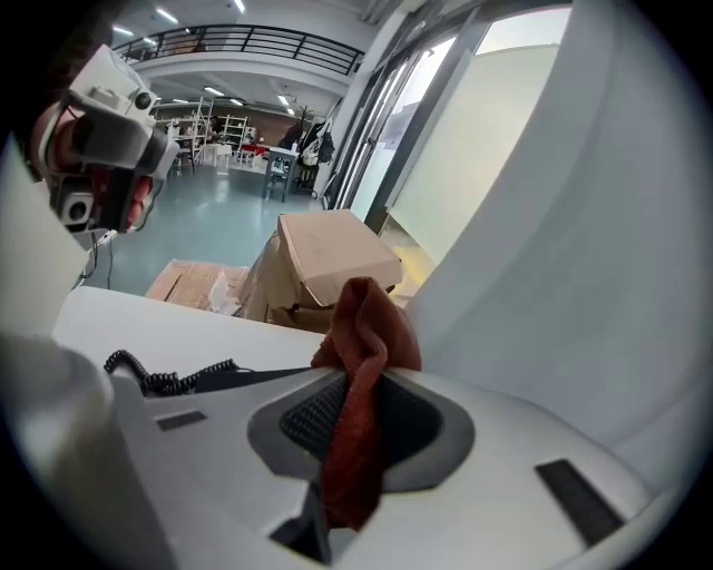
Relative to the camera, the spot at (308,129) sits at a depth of 253cm.
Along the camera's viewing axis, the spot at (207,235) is 136cm out.
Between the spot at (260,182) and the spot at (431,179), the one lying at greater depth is the spot at (260,182).
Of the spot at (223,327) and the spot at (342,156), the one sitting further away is the spot at (342,156).
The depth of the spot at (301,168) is 245cm.
